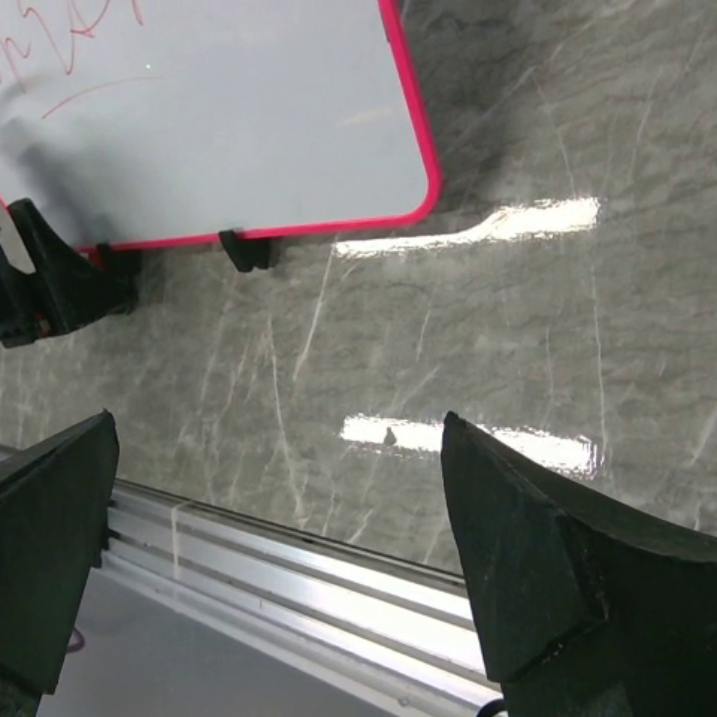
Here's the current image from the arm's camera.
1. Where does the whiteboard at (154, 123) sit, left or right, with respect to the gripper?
Easy: left.
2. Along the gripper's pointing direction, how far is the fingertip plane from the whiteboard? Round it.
25 cm more.
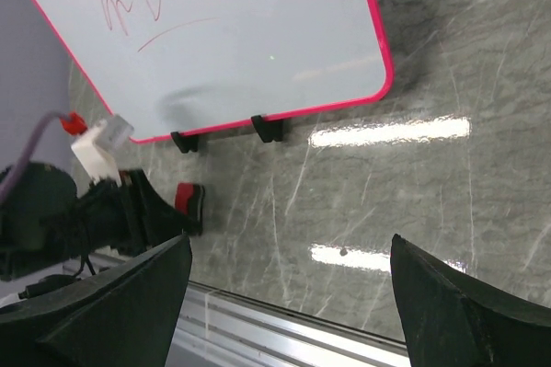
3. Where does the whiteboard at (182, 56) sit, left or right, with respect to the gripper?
Easy: left.
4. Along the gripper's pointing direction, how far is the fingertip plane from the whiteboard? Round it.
27 cm more.
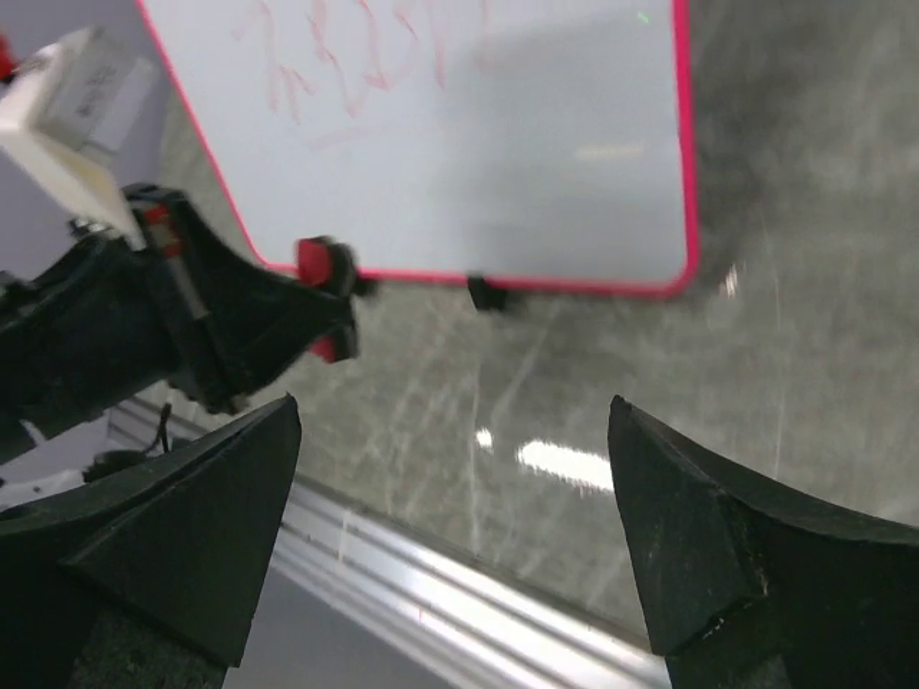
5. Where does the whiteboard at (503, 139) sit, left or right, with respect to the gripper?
Easy: right.
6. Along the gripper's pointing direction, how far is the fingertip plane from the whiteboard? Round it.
22 cm more.
